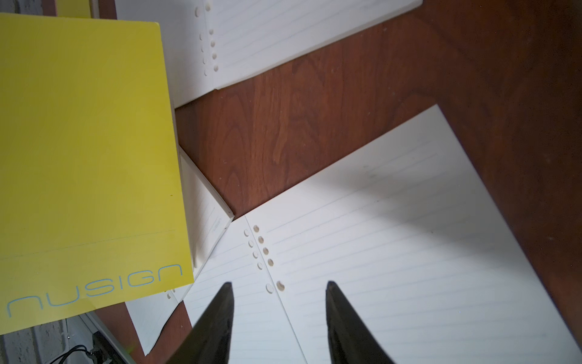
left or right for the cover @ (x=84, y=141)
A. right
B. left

B.

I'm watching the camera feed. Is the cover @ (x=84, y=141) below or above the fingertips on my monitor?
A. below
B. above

B.

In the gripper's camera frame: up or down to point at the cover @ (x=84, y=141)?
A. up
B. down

A.

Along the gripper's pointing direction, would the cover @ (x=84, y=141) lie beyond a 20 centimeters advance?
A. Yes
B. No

B.

